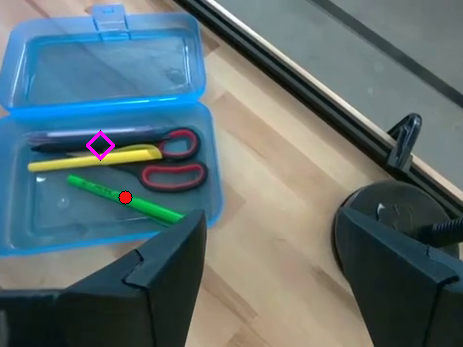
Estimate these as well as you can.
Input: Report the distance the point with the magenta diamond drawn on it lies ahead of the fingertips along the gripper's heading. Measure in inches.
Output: 9.1 in
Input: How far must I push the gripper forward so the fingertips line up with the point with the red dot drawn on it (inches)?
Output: 7.6 in
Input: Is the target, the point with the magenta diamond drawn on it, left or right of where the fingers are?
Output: Left
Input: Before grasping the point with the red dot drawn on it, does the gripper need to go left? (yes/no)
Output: Yes
